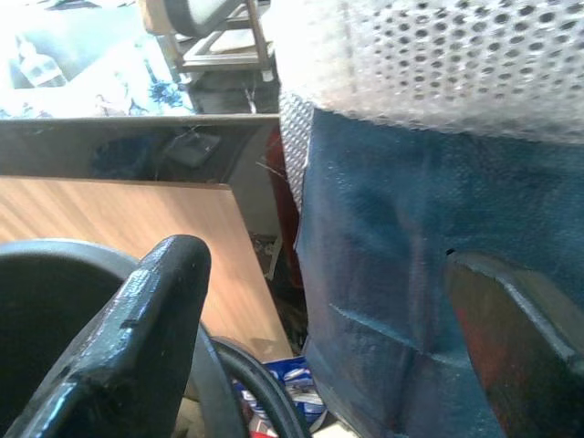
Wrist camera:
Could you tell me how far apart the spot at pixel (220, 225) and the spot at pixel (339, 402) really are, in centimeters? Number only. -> 30.8
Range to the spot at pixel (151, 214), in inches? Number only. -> 22.2
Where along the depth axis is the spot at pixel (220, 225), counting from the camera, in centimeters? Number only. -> 53.3
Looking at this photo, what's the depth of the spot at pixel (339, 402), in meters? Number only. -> 0.536
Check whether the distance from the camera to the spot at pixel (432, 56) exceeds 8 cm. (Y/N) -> Y
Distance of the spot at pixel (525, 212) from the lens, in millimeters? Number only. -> 208
